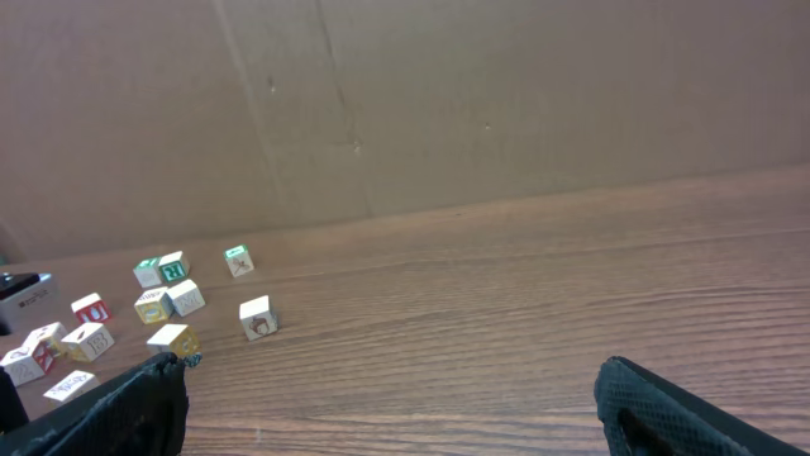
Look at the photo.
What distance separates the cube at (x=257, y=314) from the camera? I'd estimate 41.7 centimeters.
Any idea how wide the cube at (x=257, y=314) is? Best guess: 3.4 centimeters.
